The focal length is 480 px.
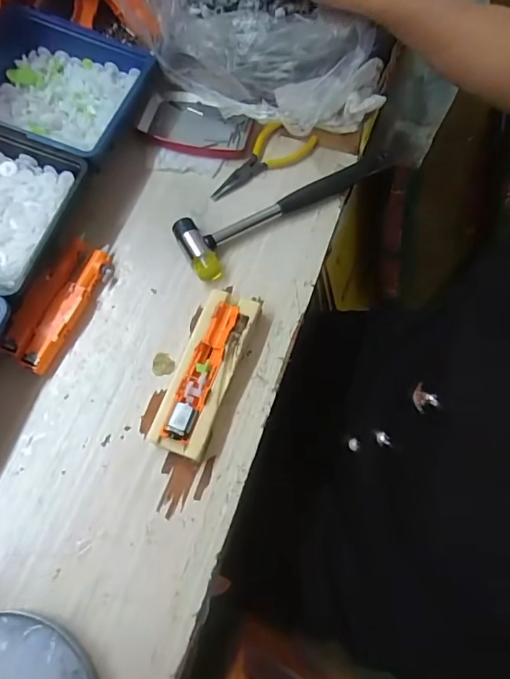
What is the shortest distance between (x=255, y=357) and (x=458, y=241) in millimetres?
866

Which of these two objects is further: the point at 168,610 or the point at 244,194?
the point at 244,194

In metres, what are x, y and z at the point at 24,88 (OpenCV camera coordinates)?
(-0.243, -0.266, 0.473)

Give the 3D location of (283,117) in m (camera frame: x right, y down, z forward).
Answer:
(0.028, -0.223, 0.453)

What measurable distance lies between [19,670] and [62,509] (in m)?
0.10

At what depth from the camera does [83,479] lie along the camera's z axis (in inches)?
15.23

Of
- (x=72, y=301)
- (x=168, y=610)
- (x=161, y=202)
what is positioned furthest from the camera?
(x=161, y=202)

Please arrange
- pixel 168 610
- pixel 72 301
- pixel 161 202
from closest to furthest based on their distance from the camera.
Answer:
pixel 168 610, pixel 72 301, pixel 161 202

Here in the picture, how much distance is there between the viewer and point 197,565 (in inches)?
14.56

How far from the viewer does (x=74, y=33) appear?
0.46 metres

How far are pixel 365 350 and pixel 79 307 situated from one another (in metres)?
0.28

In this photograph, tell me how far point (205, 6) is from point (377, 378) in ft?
1.37

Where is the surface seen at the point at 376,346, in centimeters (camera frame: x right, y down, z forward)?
(12.5, 0.3, 49.9)

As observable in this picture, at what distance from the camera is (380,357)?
1.609ft

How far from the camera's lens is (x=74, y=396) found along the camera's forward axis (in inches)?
16.08

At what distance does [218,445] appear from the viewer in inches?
15.64

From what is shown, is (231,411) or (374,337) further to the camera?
(374,337)

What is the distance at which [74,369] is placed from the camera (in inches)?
16.39

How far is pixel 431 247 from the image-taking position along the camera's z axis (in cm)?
111.4

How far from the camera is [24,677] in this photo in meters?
0.33

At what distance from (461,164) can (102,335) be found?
2.769 ft

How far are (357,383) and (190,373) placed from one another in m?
0.19

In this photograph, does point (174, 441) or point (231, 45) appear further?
point (231, 45)
